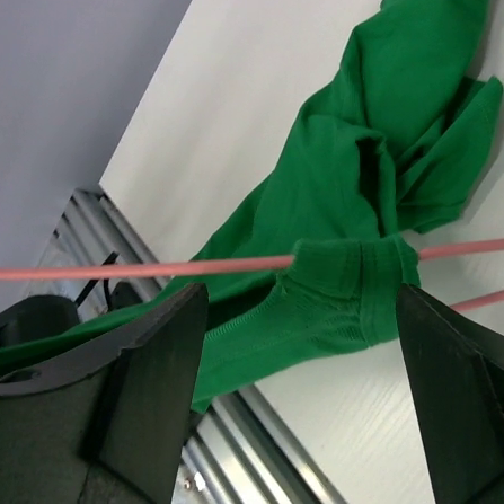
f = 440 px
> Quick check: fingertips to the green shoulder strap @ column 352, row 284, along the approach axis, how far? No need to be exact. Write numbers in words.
Nine millimetres.
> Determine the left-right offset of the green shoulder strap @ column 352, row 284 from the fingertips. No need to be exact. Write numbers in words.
Right by nineteen millimetres.
